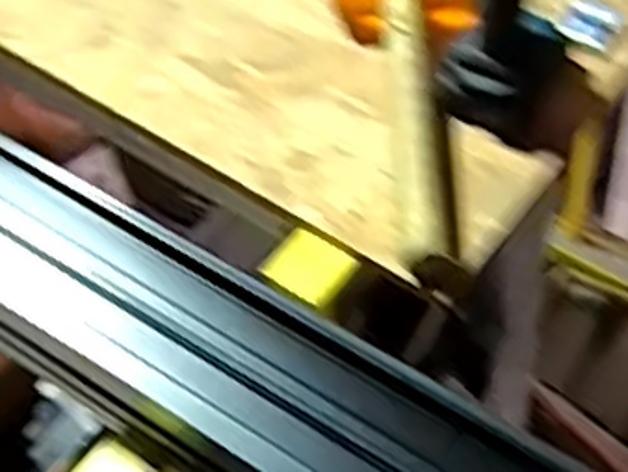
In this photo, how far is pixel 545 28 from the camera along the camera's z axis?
71.0 centimetres

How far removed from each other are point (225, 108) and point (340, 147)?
0.101m

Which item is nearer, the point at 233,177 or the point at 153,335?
the point at 233,177

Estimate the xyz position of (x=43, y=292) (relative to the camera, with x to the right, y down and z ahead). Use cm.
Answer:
(-23.9, 5.0, 95.1)

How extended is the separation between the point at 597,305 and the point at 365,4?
85.8cm

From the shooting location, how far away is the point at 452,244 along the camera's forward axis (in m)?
0.658

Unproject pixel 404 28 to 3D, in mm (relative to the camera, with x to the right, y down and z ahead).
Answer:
(65, -150, 741)

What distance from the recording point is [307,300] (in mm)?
672

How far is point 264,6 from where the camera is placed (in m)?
0.847

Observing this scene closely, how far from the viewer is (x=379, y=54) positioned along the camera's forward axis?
2.452 ft

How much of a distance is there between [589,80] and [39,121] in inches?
32.70

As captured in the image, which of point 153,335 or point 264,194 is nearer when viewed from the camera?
point 264,194

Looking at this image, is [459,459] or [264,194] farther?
[459,459]

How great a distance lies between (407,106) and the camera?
0.698 metres

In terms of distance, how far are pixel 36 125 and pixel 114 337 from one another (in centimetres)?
52.0

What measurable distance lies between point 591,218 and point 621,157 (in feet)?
0.488

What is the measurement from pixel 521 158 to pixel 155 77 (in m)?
0.280

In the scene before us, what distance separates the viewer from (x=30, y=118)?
4.477 feet

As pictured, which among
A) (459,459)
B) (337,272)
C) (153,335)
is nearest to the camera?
(337,272)

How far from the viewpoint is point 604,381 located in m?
1.395

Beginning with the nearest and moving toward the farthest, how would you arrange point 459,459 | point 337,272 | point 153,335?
point 337,272
point 459,459
point 153,335

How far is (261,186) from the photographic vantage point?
0.704 m

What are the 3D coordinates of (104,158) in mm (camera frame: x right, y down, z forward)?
(-266, -99, 1349)
